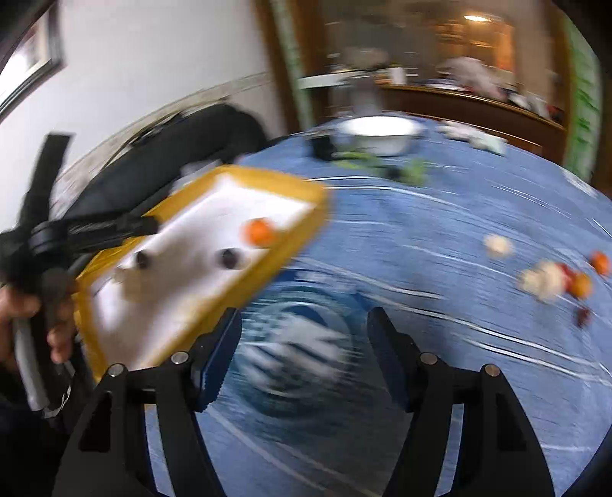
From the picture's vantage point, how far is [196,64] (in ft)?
3.039

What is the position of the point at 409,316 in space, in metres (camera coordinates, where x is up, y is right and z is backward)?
(-0.052, 0.087, -0.173)

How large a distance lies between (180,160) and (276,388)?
1081 mm

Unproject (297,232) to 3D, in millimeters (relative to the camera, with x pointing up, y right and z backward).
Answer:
(20, -6, -240)

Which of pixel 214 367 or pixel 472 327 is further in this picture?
pixel 472 327

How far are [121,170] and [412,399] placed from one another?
1.155 meters

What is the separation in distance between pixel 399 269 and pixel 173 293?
0.790 feet

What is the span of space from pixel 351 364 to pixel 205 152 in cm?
113.7

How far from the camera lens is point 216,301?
0.181 metres

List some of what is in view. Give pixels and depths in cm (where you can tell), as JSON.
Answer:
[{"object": "blue tablecloth", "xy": [440, 214], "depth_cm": 23.5}, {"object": "tray", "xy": [302, 191], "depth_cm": 29.9}, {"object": "white bowl", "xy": [377, 133]}]

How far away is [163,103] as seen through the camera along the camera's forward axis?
2.978 ft

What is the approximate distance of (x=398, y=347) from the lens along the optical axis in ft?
0.257

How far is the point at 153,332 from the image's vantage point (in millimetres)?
199

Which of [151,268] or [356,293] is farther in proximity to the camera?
[151,268]

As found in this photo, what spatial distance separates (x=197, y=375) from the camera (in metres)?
0.066

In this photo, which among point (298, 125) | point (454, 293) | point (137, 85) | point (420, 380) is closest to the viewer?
point (420, 380)

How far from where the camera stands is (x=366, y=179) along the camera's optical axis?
0.297 m

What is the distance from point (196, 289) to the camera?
0.235 metres
